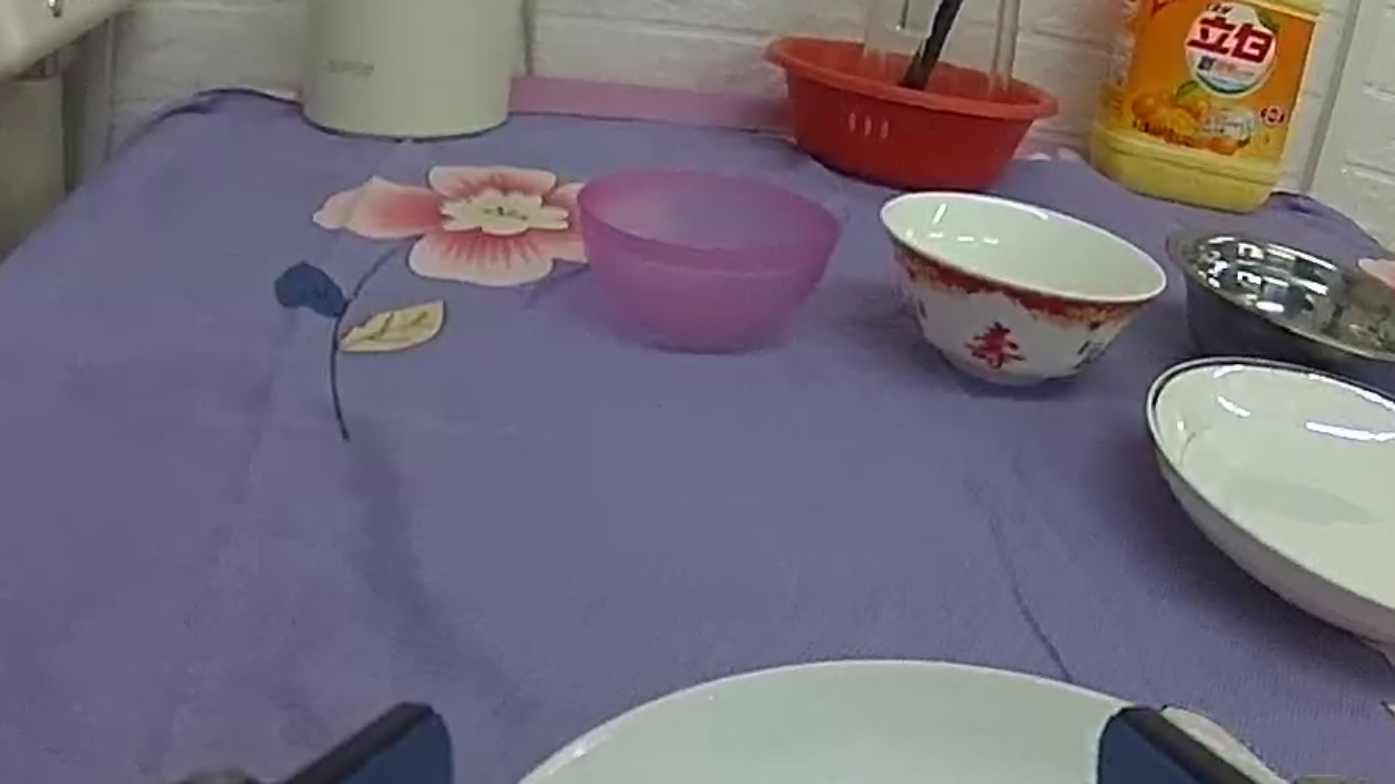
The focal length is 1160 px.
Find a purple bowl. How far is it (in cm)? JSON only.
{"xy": [709, 258], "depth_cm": 38.4}
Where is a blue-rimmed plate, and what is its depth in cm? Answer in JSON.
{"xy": [1374, 505], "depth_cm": 38.7}
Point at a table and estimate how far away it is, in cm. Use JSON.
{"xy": [608, 530], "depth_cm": 30.5}
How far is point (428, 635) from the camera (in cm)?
25.4
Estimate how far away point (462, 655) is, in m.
0.251
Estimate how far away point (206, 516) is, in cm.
27.5
